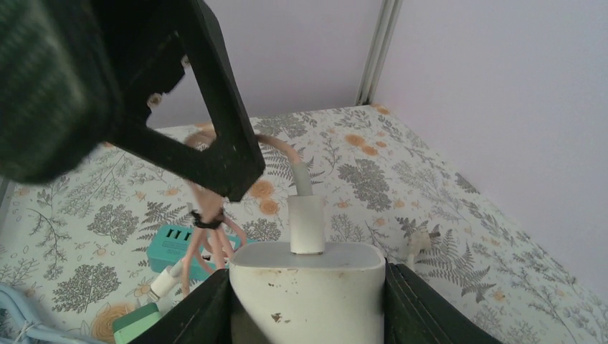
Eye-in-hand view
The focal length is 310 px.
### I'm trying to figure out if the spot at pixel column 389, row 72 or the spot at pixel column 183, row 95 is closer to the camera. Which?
The spot at pixel column 183, row 95

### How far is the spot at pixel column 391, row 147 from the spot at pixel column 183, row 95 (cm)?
42.5 centimeters

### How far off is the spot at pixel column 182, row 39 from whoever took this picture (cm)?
10.2 centimeters

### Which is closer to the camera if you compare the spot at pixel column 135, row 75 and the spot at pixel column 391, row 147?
The spot at pixel column 135, row 75

